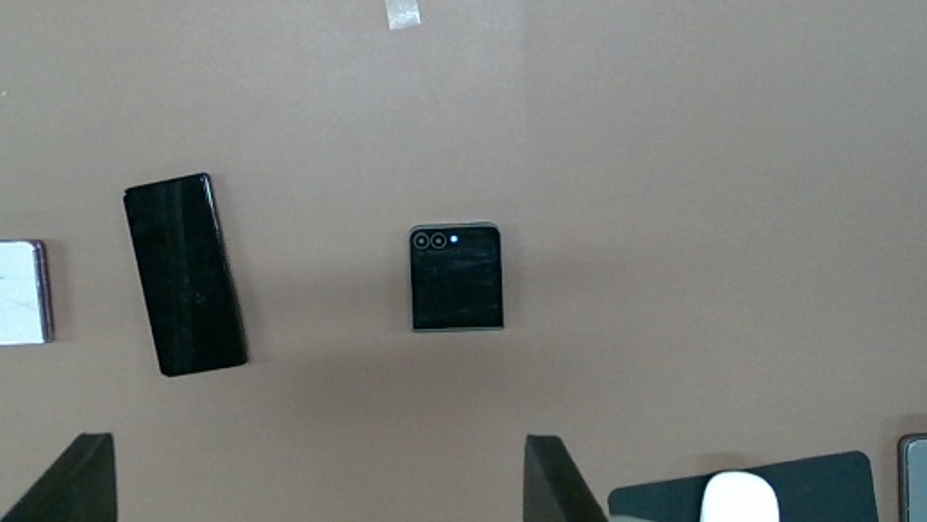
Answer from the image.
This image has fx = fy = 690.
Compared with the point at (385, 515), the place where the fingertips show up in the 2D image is higher.
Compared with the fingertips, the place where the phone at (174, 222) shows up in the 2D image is higher.
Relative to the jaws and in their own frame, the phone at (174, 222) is 14 centimeters left, 0 centimeters up and 39 centimeters forward.
